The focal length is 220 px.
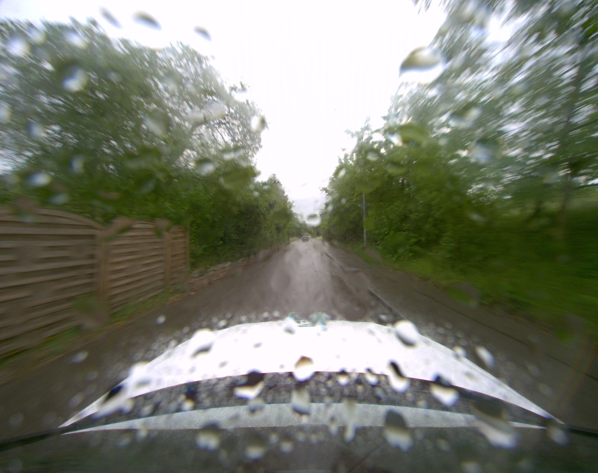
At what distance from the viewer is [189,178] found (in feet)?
21.4

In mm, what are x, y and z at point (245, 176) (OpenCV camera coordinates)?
(-1900, -1896, 7382)

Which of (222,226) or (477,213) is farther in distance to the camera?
(222,226)

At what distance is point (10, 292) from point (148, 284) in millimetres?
2567

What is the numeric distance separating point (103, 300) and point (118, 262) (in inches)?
27.8

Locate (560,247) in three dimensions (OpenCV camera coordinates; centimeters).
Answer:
(443, 21, 386)

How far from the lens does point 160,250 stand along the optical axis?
5.65 meters

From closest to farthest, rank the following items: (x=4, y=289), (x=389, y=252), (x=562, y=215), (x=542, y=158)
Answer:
(x=4, y=289) < (x=542, y=158) < (x=562, y=215) < (x=389, y=252)

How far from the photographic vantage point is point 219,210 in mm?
8090

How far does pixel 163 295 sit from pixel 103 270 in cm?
153

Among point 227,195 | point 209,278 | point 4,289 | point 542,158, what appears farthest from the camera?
point 227,195

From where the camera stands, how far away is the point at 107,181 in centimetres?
679

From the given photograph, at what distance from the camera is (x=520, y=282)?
3.96 meters

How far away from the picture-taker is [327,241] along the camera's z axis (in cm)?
3716

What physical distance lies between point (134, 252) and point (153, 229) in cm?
77

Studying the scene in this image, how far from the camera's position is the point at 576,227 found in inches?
155

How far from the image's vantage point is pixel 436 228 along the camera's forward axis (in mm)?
7486

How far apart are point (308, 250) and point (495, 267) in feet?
69.5

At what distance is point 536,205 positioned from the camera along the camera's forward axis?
176 inches

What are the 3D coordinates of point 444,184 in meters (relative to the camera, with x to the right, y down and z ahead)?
(3.47, -1.23, 5.49)

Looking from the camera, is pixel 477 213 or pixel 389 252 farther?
pixel 389 252

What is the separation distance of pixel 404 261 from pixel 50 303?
9048 mm

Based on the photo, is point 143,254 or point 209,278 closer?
point 143,254
